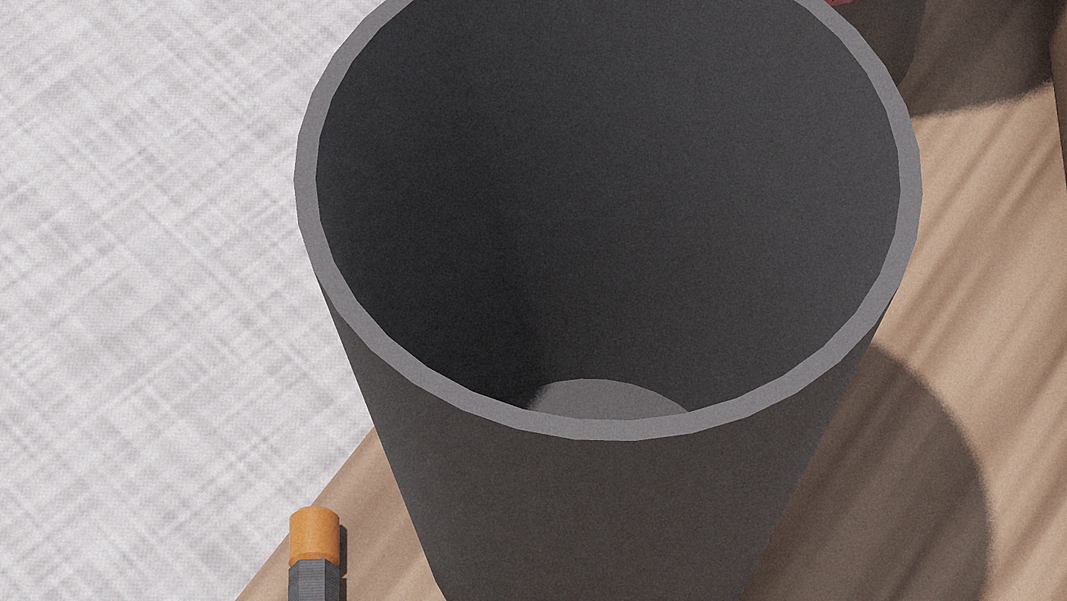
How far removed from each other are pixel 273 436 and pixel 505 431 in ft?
0.431

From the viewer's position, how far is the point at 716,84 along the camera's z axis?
13.20 inches

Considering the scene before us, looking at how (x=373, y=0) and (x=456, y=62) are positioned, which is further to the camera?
(x=373, y=0)

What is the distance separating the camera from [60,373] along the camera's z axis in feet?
1.342

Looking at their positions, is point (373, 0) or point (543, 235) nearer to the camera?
point (543, 235)

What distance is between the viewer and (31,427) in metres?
0.403

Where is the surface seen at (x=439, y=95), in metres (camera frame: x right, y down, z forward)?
(-0.014, -0.031, 0.331)

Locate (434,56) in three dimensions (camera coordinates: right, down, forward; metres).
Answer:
(-0.015, -0.036, 0.324)

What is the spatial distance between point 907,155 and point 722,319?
8.0cm

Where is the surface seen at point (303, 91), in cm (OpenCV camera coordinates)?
(-4.7, -4.3, 44.4)

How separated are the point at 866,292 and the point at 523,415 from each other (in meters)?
0.057

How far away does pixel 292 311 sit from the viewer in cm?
41.6

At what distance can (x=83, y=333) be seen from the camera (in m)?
0.414

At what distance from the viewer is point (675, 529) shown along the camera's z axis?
310mm

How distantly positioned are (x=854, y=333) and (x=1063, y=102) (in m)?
0.156

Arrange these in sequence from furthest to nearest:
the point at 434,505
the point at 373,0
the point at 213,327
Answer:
the point at 373,0 > the point at 213,327 > the point at 434,505

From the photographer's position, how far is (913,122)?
1.437ft

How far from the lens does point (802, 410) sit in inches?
11.38

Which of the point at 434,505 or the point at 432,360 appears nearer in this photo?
the point at 434,505

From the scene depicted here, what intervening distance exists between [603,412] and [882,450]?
51mm

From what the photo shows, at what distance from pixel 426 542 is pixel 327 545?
0.101ft

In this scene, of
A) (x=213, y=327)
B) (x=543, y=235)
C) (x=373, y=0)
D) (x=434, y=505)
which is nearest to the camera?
(x=434, y=505)

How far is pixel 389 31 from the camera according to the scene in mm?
313
